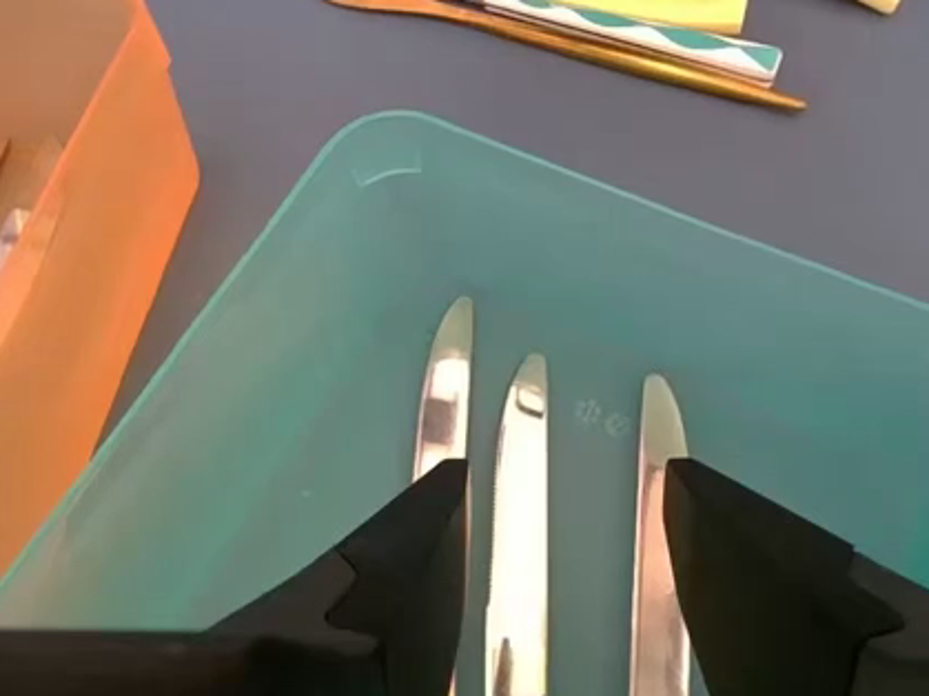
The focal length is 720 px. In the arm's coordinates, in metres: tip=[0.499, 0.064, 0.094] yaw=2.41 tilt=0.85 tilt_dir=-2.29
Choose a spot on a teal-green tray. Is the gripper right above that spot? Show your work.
Teal-green tray: at (848, 355)
Spot straight below the gripper: (542, 598)
Gap right in the picture ≈ 0.076 m
Gap up in the picture ≈ 0.053 m
Picture right, in the arm's axes = (cos(yaw), sin(yaw)) = (cos(2.41), sin(2.41)) = (-0.744, 0.668)
Picture up, in the arm's axes = (-sin(yaw), cos(yaw)) = (-0.668, -0.744)
Move = gap right × picture right + gap up × picture up = 0.076 × (-0.744, 0.668) + 0.053 × (-0.668, -0.744) = (-0.092, 0.011) m
Goal = tip + move = (0.499, 0.064) + (-0.092, 0.011) = (0.407, 0.075) m
Distance to move = √((-0.092)² + 0.011²) = 0.093 m
Lined up (within 0.02 m)? 0.093 ≥ 0.02, so no
